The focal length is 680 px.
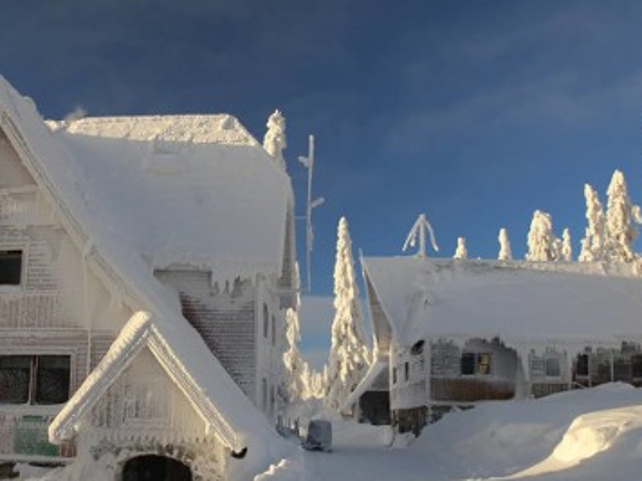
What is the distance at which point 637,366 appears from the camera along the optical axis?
35303mm

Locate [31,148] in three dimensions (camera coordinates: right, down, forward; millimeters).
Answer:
(-7151, -2281, 16257)

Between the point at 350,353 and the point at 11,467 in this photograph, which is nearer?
the point at 11,467

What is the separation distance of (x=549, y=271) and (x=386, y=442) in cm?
1276

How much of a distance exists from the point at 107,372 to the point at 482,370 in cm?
2332

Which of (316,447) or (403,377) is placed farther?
(403,377)

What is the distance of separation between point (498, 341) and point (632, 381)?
7.05 metres

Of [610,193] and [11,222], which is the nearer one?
[11,222]

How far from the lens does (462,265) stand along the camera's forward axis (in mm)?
37416

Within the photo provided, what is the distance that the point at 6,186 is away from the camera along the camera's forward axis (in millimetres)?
16952

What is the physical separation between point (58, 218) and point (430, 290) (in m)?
22.0

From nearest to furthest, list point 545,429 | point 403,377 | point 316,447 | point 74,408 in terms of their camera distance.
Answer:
point 74,408
point 545,429
point 316,447
point 403,377

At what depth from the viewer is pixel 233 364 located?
19.7 meters

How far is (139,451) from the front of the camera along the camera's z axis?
14.3m

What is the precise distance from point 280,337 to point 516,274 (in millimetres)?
16051

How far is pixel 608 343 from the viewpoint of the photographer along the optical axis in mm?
32960

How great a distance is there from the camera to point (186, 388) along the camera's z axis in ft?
46.5

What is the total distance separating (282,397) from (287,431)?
4.59ft

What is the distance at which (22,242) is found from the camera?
16.6 metres

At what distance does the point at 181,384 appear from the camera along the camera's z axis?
14.2m

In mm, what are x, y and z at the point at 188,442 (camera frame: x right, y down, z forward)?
(-2898, 4406, 14469)

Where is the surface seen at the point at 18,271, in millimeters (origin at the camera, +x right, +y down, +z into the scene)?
(-7802, 781, 16823)

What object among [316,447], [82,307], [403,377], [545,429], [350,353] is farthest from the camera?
[350,353]
